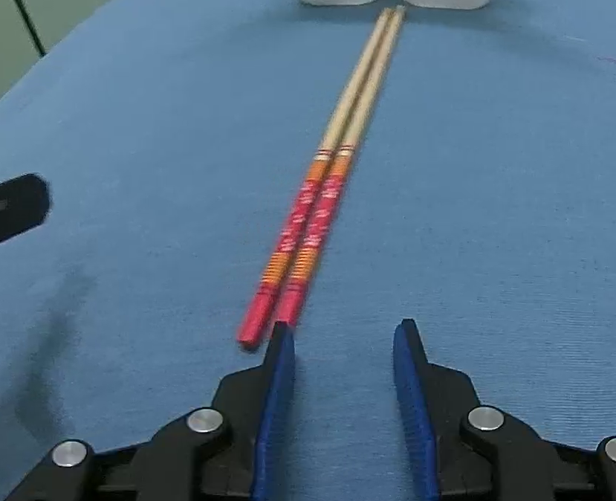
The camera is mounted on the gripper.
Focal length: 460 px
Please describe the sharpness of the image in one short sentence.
The image is somewhat soft, with fine details appearing slightly blurred.
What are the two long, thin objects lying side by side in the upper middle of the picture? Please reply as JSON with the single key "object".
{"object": "chopsticks"}
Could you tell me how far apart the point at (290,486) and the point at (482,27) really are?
About 26.5 centimeters.
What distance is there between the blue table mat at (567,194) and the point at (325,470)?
About 13.0 centimeters.
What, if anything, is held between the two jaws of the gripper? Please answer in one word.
Nothing
